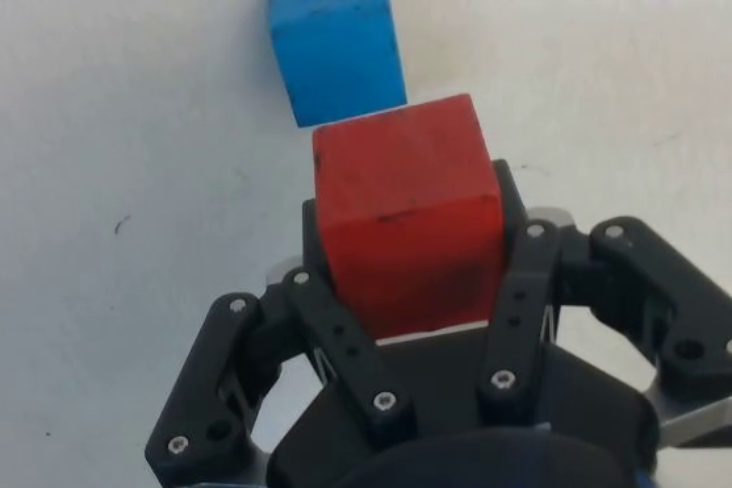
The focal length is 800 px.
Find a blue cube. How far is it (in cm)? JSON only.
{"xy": [335, 58], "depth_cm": 33.4}
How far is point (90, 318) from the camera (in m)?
0.508
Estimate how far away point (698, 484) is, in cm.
66.2
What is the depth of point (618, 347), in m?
0.541
